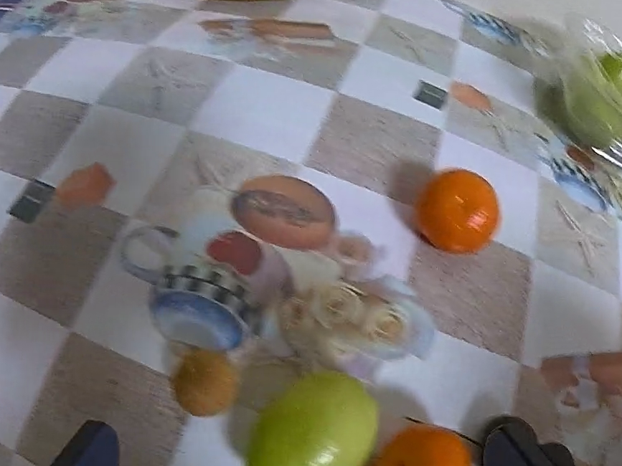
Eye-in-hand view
Counting objects from the left edge of the photo, would the green fruit at column 311, row 439 be counted before the small yellow-brown fruit at column 204, row 384?
no
After rotating the frame by 180°, which direction from the small yellow-brown fruit at column 204, row 384, left or right, would you look to find the green fruit at column 311, row 439?
left
